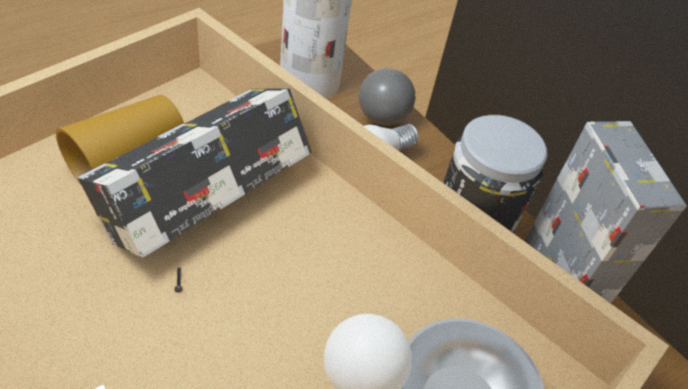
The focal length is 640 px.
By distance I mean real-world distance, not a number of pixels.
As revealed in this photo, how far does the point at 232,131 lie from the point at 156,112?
9.5 cm

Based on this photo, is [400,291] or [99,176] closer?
[99,176]

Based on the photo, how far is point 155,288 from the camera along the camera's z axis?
1.891 feet

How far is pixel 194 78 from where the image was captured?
780 mm

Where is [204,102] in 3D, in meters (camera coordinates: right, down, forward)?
(-0.164, -0.108, 0.752)

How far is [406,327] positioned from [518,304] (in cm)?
10.8

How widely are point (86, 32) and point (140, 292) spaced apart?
2.02 metres

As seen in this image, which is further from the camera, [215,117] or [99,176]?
[215,117]

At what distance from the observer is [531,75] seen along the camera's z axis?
985 mm

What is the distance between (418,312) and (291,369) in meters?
0.13

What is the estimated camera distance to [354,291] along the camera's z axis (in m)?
0.60

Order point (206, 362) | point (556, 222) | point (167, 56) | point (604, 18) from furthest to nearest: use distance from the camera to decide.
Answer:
point (604, 18), point (167, 56), point (556, 222), point (206, 362)

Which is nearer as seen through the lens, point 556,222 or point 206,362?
point 206,362

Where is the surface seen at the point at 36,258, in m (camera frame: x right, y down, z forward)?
(-0.279, 0.058, 0.583)

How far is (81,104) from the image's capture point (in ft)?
2.27

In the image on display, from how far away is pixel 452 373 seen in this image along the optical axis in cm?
55.0

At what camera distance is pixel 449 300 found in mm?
605

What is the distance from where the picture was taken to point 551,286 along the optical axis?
0.55 metres

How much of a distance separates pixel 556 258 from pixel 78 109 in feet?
1.70

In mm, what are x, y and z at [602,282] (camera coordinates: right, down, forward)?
(221, 75, 548)

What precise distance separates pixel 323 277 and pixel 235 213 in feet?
0.38

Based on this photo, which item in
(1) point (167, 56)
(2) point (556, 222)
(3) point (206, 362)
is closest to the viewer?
(3) point (206, 362)

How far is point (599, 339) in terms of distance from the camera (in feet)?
1.79
